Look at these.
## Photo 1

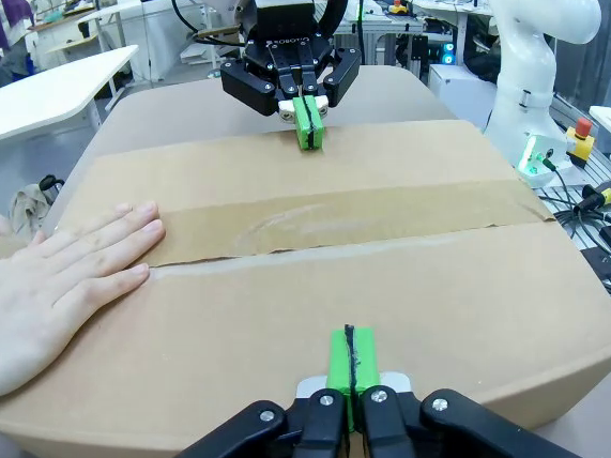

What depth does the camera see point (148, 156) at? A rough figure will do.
31 centimeters
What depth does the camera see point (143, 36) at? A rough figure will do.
298 centimeters
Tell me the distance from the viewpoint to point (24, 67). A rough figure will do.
262 centimeters
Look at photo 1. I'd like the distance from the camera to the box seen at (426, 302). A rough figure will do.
18 centimeters
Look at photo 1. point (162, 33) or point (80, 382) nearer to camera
Point (80, 382)
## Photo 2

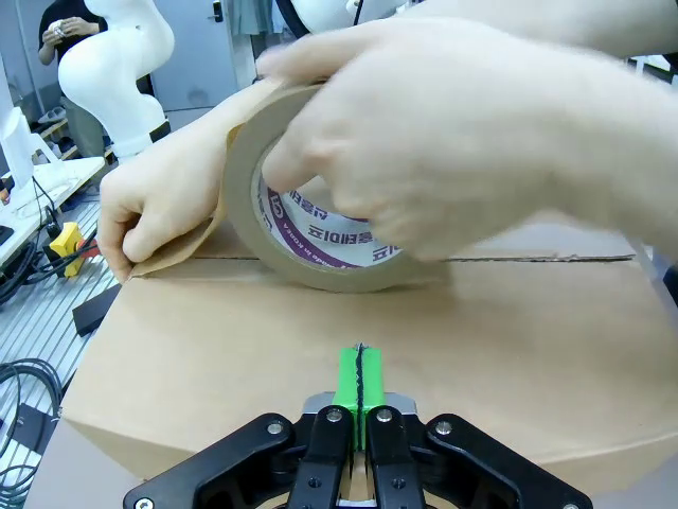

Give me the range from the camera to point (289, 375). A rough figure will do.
15 centimeters
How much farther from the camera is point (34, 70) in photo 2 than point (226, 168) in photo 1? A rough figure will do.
194 centimeters
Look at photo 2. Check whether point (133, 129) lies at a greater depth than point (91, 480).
Yes
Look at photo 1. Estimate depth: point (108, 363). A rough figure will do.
16 centimeters
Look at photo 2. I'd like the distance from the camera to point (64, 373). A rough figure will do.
45 centimeters
